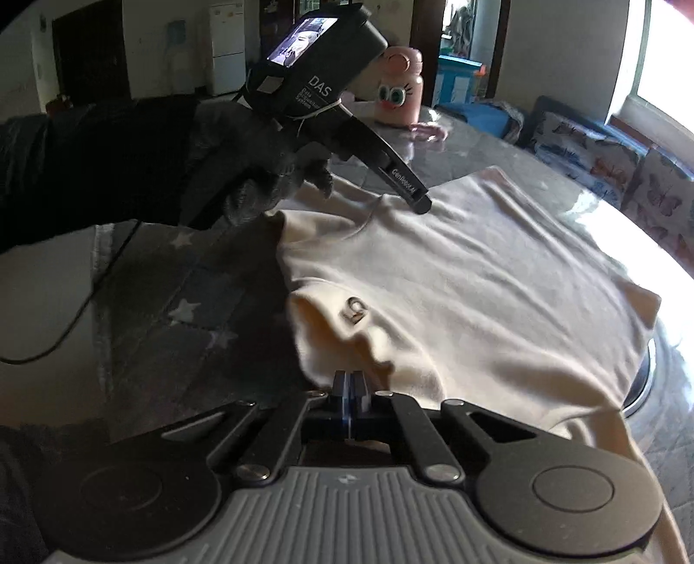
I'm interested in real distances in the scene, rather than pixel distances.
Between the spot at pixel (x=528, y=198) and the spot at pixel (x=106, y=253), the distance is 50.9 centimeters.
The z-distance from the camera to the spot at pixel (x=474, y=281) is 25.1 centimeters.
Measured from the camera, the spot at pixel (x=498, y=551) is 3.4 centimeters away.
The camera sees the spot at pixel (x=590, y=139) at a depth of 116.1 centimeters.
